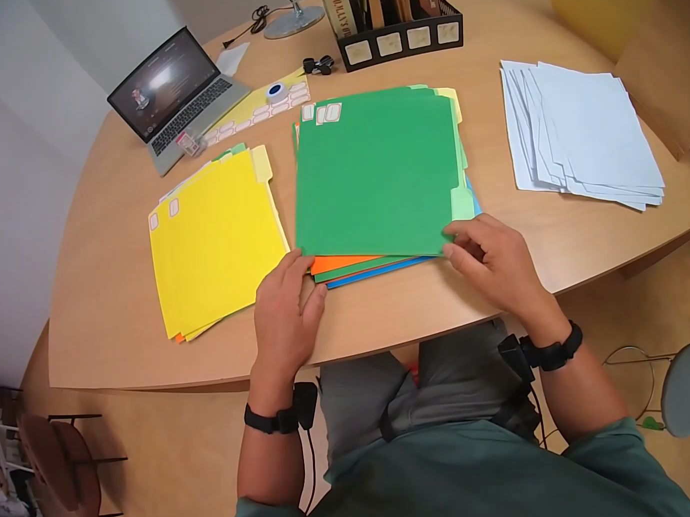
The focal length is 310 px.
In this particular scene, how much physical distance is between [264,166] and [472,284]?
15.86 inches

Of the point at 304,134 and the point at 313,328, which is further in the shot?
the point at 304,134

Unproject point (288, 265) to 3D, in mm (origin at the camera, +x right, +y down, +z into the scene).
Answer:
(-74, 9, 402)

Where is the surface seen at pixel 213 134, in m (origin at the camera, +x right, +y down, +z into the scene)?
(-0.316, -0.286, 0.634)

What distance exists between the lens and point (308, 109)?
529 mm

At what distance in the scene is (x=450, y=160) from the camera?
41.4 cm

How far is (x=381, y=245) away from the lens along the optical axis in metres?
0.41

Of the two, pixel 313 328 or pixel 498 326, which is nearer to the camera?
pixel 313 328

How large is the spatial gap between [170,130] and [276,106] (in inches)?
14.19

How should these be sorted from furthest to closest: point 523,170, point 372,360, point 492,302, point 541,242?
point 372,360, point 523,170, point 541,242, point 492,302

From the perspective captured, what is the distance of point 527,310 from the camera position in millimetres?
295

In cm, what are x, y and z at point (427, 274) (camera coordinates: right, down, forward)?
(10.7, 2.1, 38.9)

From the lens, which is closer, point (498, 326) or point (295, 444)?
point (295, 444)

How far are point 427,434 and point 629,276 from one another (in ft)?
3.58

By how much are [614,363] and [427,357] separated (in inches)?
34.75

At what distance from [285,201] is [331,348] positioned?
0.25m

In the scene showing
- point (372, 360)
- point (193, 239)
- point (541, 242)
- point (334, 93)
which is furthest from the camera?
point (372, 360)

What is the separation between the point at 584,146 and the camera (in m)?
0.37

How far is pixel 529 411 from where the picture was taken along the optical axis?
1.343 ft

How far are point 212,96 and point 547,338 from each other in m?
0.90

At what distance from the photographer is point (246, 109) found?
63.4cm

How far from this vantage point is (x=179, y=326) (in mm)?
456

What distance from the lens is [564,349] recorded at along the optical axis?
27.6cm
